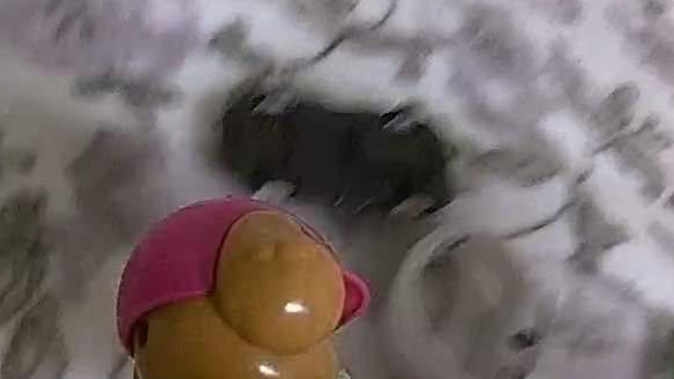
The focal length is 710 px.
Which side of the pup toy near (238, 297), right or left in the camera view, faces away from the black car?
left
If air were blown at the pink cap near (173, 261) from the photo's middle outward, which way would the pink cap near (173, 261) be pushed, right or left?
left
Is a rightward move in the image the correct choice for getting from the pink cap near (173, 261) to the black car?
yes
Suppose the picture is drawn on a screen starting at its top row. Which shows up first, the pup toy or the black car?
the black car
